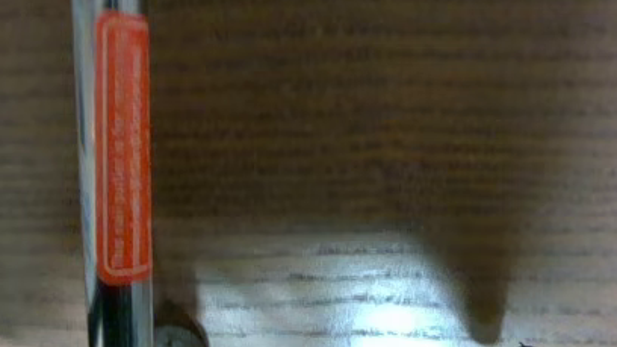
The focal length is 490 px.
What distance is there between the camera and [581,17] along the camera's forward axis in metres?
0.087

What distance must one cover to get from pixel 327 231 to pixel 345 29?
3.7 centimetres

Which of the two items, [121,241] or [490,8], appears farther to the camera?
[490,8]

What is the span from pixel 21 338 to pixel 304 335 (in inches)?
2.50

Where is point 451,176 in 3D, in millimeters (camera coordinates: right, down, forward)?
(26, 1, 94)

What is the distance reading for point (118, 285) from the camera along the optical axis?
63 millimetres

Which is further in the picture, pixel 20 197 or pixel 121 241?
pixel 20 197

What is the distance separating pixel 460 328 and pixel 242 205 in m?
0.053

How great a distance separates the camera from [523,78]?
0.293 ft

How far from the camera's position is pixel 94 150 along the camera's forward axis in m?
0.060

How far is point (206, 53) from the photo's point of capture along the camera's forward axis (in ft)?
0.280

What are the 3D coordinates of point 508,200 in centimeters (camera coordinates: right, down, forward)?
(3.7, 0.5, 9.6)

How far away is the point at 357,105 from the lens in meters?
0.090

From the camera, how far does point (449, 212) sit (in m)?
0.097

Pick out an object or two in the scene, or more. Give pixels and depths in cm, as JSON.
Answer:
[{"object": "table", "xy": [451, 108], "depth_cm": 9.1}]

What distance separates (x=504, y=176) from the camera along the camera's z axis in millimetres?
95
